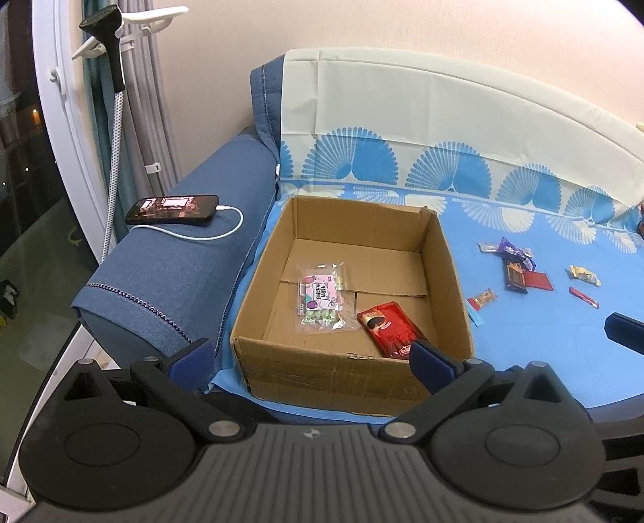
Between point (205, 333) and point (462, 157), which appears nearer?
point (205, 333)

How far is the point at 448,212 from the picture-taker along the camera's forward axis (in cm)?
77.2

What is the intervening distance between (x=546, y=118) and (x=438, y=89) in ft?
1.257

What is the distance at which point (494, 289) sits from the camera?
1.813 feet

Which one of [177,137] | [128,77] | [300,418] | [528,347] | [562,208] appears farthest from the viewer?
[177,137]

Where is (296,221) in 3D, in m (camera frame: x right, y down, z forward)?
(-0.038, -0.096, 0.614)

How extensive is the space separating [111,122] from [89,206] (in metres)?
0.420

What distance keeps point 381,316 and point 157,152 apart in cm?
97.2

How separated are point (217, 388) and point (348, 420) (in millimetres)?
194

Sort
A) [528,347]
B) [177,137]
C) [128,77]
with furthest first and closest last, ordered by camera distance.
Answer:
[177,137] > [128,77] > [528,347]

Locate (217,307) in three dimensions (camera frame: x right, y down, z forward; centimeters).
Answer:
(-14.9, 6.0, 44.6)

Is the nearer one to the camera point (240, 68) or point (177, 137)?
point (240, 68)

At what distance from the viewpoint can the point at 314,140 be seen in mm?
785

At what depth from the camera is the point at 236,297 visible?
51.9cm

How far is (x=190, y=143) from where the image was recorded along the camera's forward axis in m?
1.045

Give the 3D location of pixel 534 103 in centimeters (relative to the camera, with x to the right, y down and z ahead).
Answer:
(67.3, -50.4, 62.2)

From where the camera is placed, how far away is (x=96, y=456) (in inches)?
1.58

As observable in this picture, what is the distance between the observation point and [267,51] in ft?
2.592

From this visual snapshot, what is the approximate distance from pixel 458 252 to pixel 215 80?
0.963 metres

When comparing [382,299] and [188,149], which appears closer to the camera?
[382,299]

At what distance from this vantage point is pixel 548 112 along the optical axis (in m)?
0.622

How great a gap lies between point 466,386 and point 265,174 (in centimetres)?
71.2

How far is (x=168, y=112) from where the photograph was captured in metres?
0.954
